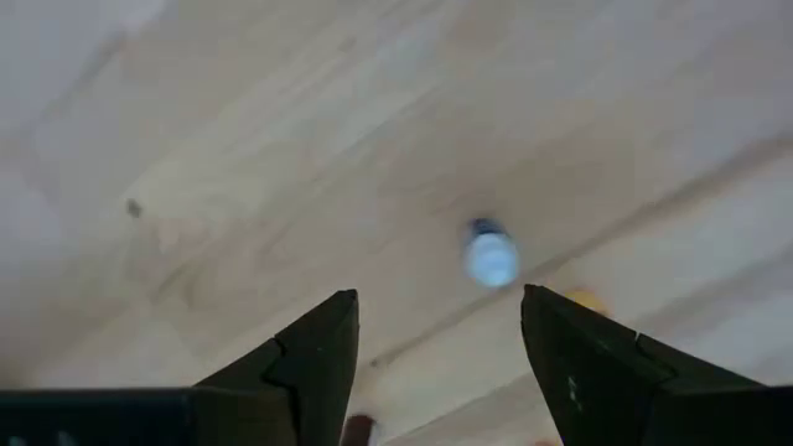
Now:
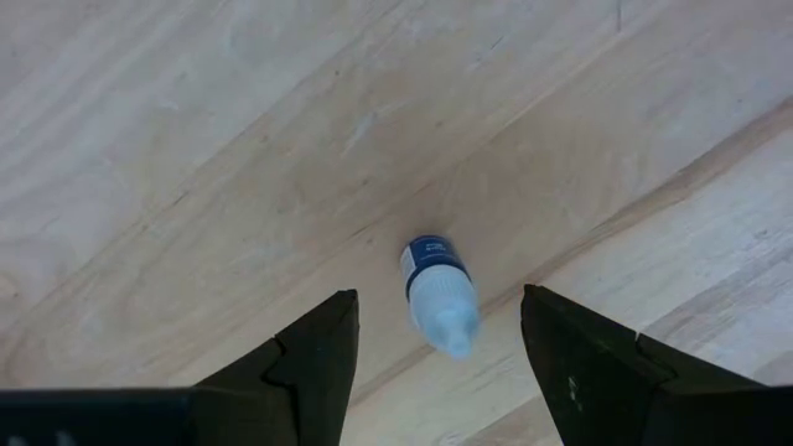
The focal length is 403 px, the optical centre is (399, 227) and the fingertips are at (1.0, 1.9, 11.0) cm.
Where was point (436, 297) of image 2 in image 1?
[484, 265]
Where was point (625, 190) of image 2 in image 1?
[640, 197]
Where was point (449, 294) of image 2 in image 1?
[494, 264]
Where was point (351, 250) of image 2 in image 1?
[428, 224]
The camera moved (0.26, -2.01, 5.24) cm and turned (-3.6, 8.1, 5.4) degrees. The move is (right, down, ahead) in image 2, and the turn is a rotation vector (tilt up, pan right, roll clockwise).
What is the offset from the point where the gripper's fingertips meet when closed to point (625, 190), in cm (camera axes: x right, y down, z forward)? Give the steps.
Same point in image 1: (640, 197)
Lens distortion: small
Without the rotation = (640, 197) rotated by (3.6, -8.1, -5.4) degrees = (565, 156)
Parallax in x = 565 - 625 = -60 px
Pixels from centre = 565 - 399 = 166 px
Depth = (focal length * move right - pixels from centre * move ahead) / parallax = (403 * 0.26 - 166 * 5.24) / (-60) = (104.78 - 869.84) / (-60) = -765.06 / (-60) = 12.8 cm
Right of the camera = (x - centre x) * depth / focal length = (625 - 399) * 12.8 / 403 = 7.2 cm
Down from the camera = (y - centre y) * depth / focal length = (190 - 227) * 12.8 / 403 = -1.2 cm
Offset = (right, down, depth) - fingertips = (7.2, -1.2, 12.8) - (1.0, 1.9, 11.0) = (6.2, -3.1, 1.8) cm
Between the fingers? no
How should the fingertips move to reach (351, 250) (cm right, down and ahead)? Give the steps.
Same point in image 1: (428, 224)
Lens distortion: small
Without the rotation = (428, 224) rotated by (3.6, -8.1, -5.4) degrees = (369, 199)
Parallax in y = 199 - 250 = -51 px
Pixels from centre = 199 - 227 = -28 px
Depth = (focal length * move down - pixels from centre * move ahead) / parallax = (403 * (-2.01) - (-28) * 5.24) / (-51) = (-810.03 - (-146.72)) / (-51) = -663.31 / (-51) = 13.0 cm
Right of the camera = (x - centre x) * depth / focal length = (351 - 399) * 13.0 / 403 = -1.5 cm
Down from the camera = (y - centre y) * depth / focal length = (250 - 227) * 13.0 / 403 = 0.7 cm
Offset = (right, down, depth) - fingertips = (-1.5, 0.7, 13.0) - (1.0, 1.9, 11.0) = (-2.5, -1.2, 2.0) cm
Between the fingers? no
